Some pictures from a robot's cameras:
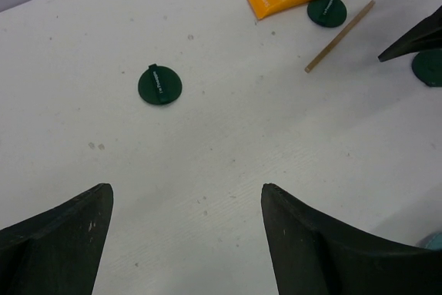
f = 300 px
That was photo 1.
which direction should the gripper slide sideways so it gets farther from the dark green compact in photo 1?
Left.
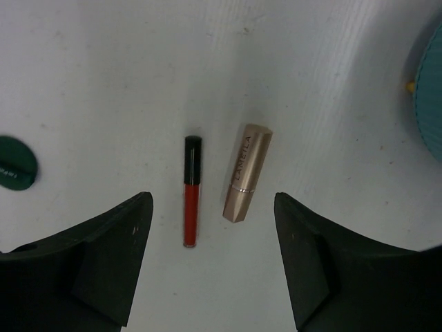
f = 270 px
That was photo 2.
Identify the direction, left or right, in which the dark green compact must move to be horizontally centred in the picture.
Right.
